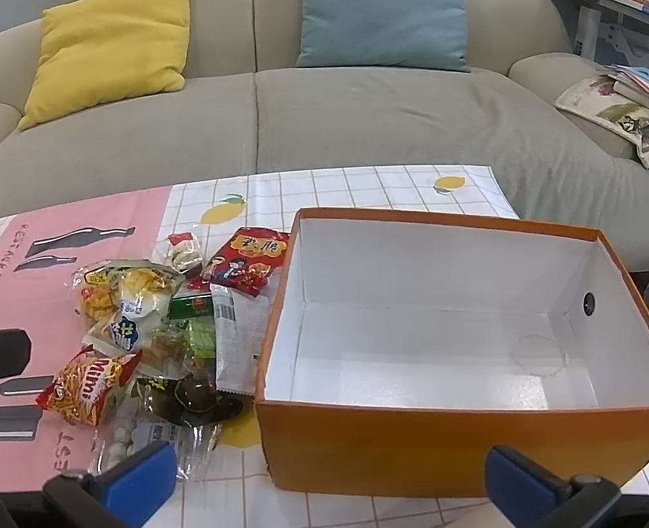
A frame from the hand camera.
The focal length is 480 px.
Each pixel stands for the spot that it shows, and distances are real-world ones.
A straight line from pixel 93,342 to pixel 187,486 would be 7.5 inches long.
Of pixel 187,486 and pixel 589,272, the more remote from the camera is pixel 589,272.
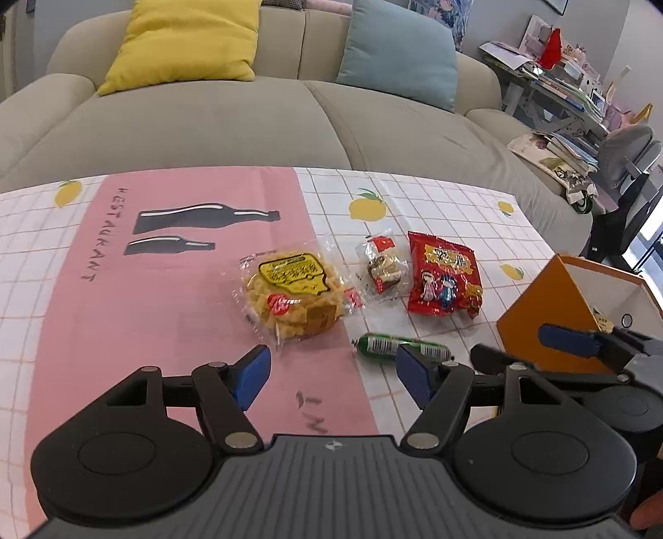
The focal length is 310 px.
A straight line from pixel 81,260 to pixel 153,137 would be 11.6 inches long.
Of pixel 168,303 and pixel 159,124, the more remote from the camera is pixel 159,124.
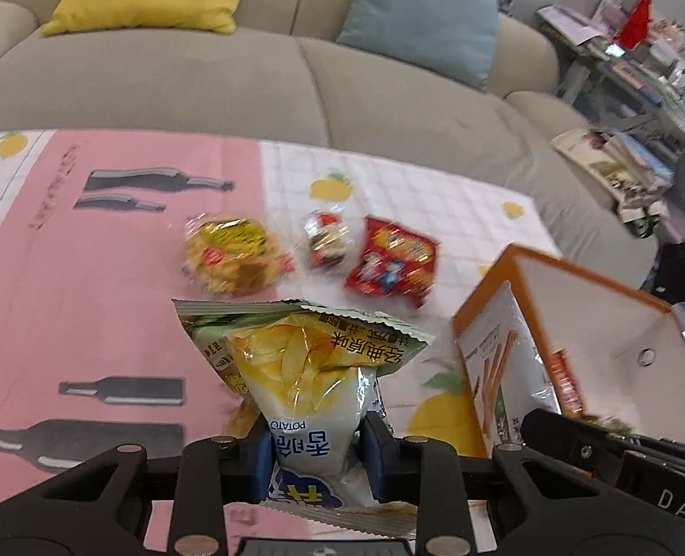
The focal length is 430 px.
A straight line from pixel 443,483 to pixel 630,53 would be 77.2 inches long.
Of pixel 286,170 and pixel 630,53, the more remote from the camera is pixel 630,53.
